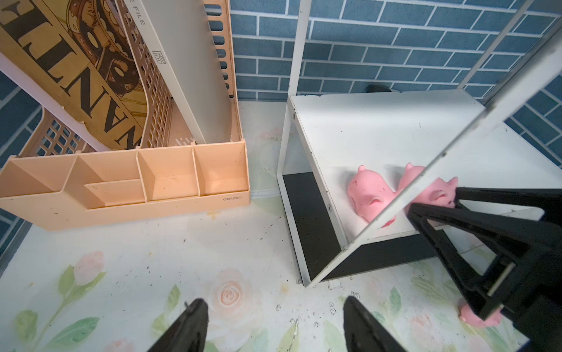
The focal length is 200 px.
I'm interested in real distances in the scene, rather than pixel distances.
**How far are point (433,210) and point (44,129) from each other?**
~20.9 in

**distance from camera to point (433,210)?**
~6.3 in

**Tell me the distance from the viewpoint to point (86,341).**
~9.6 in

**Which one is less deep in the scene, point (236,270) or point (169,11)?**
point (169,11)

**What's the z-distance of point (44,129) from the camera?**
~12.3 in

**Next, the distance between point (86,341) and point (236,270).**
~7.7 in

